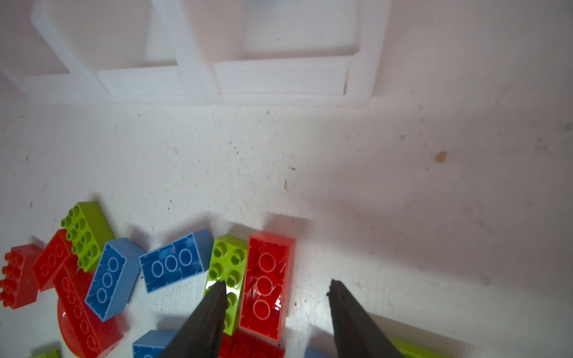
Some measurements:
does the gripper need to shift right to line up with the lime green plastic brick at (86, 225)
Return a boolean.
False
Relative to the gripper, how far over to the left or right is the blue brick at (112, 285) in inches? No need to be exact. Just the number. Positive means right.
-6
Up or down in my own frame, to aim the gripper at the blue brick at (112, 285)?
down
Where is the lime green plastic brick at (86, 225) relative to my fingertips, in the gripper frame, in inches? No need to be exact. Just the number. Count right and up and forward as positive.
(-8, -2, 4)
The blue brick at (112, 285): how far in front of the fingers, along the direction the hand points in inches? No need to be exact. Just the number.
3
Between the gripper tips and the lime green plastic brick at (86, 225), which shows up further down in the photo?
The gripper tips
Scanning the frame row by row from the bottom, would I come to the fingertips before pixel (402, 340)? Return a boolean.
False
